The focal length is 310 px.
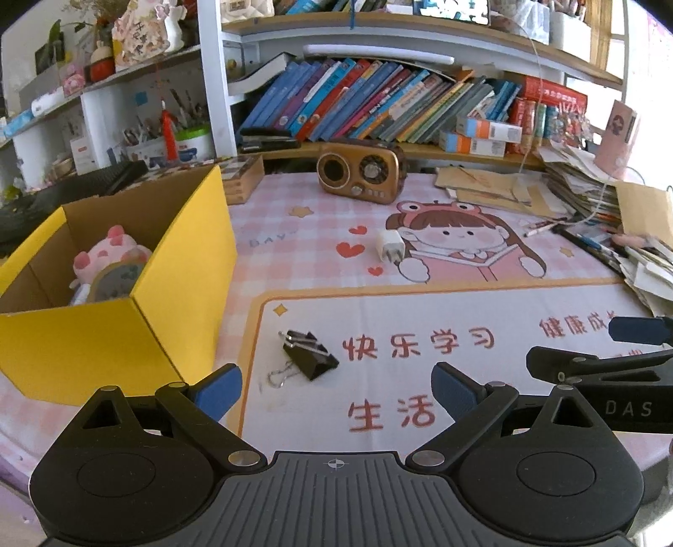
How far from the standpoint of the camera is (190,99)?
2.152 ft

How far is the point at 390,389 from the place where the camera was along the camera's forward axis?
22.5 cm

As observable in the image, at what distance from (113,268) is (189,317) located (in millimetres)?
106

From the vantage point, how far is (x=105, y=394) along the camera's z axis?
75mm

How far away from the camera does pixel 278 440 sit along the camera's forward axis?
7.68 inches

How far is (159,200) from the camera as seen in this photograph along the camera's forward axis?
29.8 cm

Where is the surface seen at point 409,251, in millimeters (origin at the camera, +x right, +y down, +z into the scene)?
(85, -47, 365)

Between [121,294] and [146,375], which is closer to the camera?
[146,375]

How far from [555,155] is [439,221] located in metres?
0.35

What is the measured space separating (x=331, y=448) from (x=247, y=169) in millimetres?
458

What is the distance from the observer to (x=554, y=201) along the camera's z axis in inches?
18.99

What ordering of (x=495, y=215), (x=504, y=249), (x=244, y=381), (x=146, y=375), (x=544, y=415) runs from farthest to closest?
1. (x=495, y=215)
2. (x=504, y=249)
3. (x=244, y=381)
4. (x=146, y=375)
5. (x=544, y=415)

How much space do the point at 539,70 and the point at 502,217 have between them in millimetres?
586

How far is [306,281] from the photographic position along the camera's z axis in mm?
326

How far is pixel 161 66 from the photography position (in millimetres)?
591

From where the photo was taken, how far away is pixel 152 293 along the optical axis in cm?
15.2

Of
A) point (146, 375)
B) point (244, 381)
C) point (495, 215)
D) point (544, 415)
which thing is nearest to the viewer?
point (544, 415)

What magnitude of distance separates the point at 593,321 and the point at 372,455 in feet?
1.12

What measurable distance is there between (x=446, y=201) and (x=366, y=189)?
13.5 centimetres

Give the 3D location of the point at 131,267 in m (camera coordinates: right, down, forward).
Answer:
(-0.192, -0.022, 0.247)

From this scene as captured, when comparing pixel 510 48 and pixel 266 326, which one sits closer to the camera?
pixel 266 326

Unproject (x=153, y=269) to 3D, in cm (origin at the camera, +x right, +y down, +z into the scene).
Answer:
(-10.4, -1.2, 15.5)

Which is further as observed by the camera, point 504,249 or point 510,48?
point 510,48
